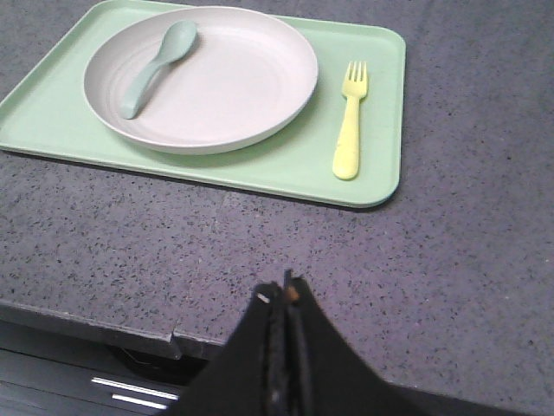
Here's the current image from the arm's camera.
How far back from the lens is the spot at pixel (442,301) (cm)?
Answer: I'd say 29.8 cm.
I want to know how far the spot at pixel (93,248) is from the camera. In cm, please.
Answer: 32.5 cm.
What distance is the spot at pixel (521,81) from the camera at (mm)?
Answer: Close to 454 mm.
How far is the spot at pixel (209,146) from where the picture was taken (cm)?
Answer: Roughly 34.8 cm.
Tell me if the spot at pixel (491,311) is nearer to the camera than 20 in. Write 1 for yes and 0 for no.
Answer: 1
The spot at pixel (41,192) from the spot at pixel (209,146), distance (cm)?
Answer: Around 14.6 cm, point to point.
